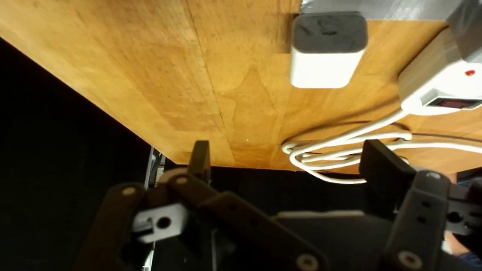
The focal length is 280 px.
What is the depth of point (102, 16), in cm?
17.8
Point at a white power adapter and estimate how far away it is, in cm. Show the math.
Location: (328, 34)
Opposite edges: (291, 49), (363, 50)
Apparent size = sqrt((363 - 291)^2 + (50 - 49)^2) = 72 px
Real size ≈ 3.9 cm
Depth = focal length * real size / apparent size = 280 * 3.9 / 72 = 15.2 cm
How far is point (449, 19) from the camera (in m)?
0.16
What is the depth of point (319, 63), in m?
0.16
